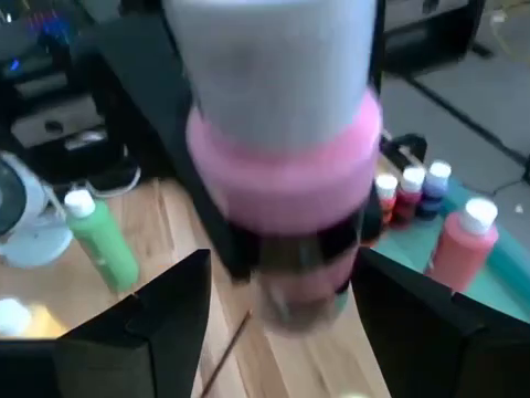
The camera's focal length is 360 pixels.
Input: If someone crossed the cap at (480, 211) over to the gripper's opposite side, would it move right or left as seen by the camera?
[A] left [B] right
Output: [A]
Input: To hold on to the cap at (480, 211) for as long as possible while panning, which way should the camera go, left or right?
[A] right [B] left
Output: [A]
